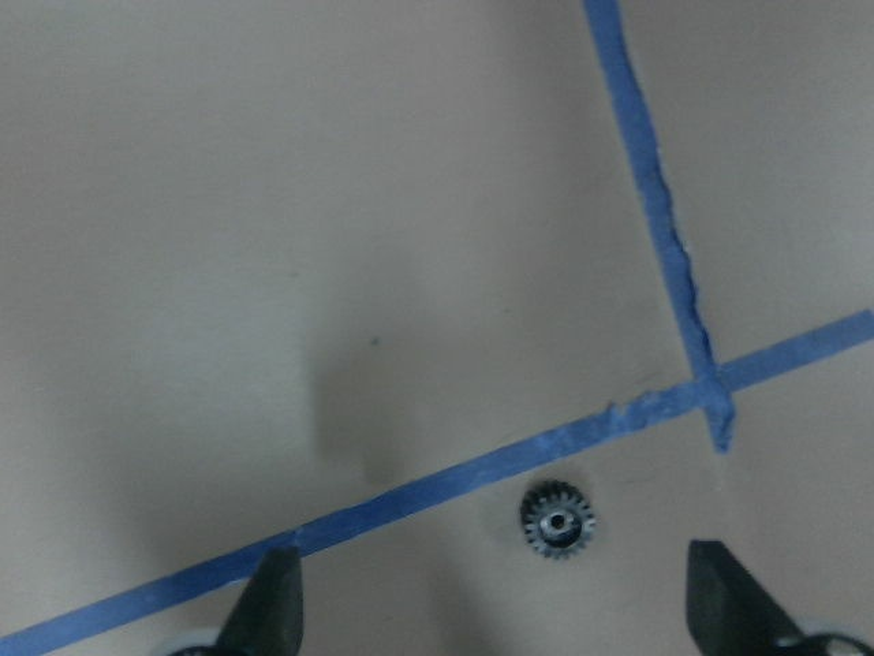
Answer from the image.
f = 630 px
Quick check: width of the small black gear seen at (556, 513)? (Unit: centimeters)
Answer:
roughly 2.2 cm
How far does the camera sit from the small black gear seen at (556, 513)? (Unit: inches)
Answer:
roughly 7.9 in
